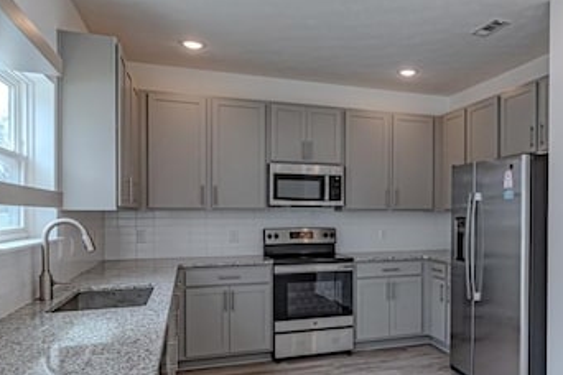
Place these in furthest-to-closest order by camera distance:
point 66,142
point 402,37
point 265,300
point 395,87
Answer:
point 395,87
point 265,300
point 402,37
point 66,142

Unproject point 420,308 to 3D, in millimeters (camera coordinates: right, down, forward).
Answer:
(1330, 1158, 4417)

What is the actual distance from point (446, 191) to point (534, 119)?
1.51 meters

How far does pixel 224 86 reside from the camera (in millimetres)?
4748

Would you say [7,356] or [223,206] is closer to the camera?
[7,356]

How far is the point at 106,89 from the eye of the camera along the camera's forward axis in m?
2.97

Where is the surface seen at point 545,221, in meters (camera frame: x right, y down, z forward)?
(1.70, 0.22, 2.88)

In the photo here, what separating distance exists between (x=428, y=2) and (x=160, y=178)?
256 cm

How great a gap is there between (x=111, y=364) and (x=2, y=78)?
167 centimetres

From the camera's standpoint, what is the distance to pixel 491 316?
3146 millimetres

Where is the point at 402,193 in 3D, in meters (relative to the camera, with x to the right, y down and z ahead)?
(1.23, 0.06, 4.74)

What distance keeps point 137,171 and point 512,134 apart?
2.94 meters

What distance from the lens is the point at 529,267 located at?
112 inches

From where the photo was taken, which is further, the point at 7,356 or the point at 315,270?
the point at 315,270

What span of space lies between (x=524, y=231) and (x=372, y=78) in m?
2.31

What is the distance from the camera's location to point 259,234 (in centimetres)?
474

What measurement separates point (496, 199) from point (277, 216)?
2.23m

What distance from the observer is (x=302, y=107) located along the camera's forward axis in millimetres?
4563

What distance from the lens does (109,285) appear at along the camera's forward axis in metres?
2.91

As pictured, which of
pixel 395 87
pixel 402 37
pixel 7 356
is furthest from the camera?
pixel 395 87

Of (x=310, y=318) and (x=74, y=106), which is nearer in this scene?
(x=74, y=106)

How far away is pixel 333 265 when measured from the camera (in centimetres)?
426

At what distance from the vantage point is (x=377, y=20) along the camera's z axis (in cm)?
323
